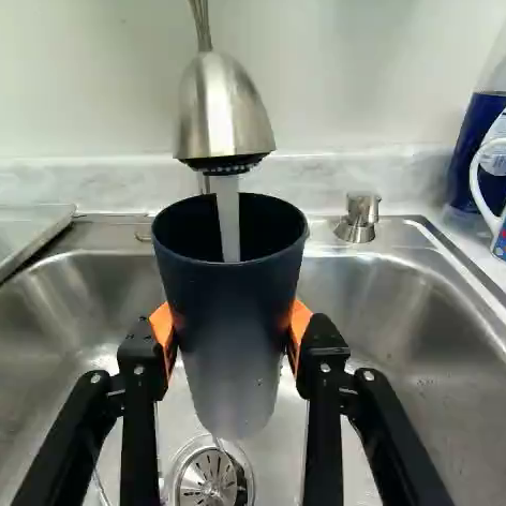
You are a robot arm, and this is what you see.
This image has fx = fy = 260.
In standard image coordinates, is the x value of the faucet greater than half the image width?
Yes.
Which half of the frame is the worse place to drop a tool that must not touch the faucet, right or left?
Right.
